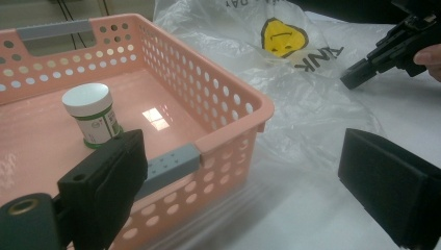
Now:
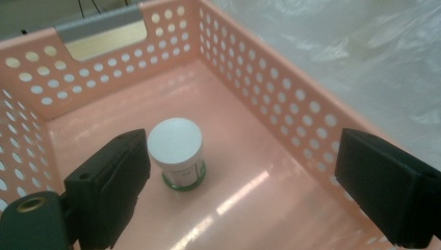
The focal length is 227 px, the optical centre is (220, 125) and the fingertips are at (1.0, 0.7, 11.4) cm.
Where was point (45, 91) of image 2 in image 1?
[0, 78]
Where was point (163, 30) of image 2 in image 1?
[111, 40]
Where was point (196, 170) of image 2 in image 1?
[107, 125]
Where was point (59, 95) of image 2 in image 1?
[13, 84]
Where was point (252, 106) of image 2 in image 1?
[179, 97]
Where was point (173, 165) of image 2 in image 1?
[79, 107]
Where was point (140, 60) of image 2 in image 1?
[90, 63]
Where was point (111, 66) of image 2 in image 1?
[63, 64]
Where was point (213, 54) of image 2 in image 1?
[154, 62]
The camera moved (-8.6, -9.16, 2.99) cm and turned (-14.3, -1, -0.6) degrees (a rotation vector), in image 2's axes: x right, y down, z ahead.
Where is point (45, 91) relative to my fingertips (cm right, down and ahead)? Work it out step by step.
In image 1: (0, 78)
Lens distortion: small
Corrected for the turn = (0, 78) rotated by (14.3, 1, 0.6) degrees = (-11, 13)
Parallax in y = 13 - 91 = -78 px
Pixels from centre = 13 - 125 = -112 px
Depth = (focal length * move down - pixels from centre * move ahead) / parallax = (227 * (-9.16) - (-112) * 2.99) / (-78) = (-2079.32 - (-334.88)) / (-78) = -1744.44 / (-78) = 22.4 cm
Right of the camera ~ -17.6 cm
Down from the camera ~ -3.4 cm
From the fingertips = (right, down, depth) - fingertips = (-17.6, -3.4, 22.4) - (1.0, 0.7, 11.4) = (-18.6, -4.1, 11.0) cm
If I closed now, would that point be between the fingertips? no
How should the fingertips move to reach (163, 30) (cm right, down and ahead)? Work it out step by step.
In image 1: (111, 40)
Lens distortion: small
Corrected for the turn = (111, 40) rotated by (14.3, 1, 0.6) degrees = (102, -33)
Parallax in y = -33 - 30 = -63 px
Pixels from centre = -33 - 125 = -158 px
Depth = (focal length * move down - pixels from centre * move ahead) / parallax = (227 * (-9.16) - (-158) * 2.99) / (-63) = (-2079.32 - (-472.42)) / (-63) = -1606.9 / (-63) = 25.5 cm
Right of the camera = (x - centre x) * depth / focal length = (163 - 220) * 25.5 / 227 = -6.4 cm
Down from the camera = (y - centre y) * depth / focal length = (30 - 125) * 25.5 / 227 = -10.7 cm
From the fingertips = (right, down, depth) - fingertips = (-6.4, -10.7, 25.5) - (1.0, 0.7, 11.4) = (-7.4, -11.4, 14.1) cm
If I closed now, would that point be between the fingertips? no
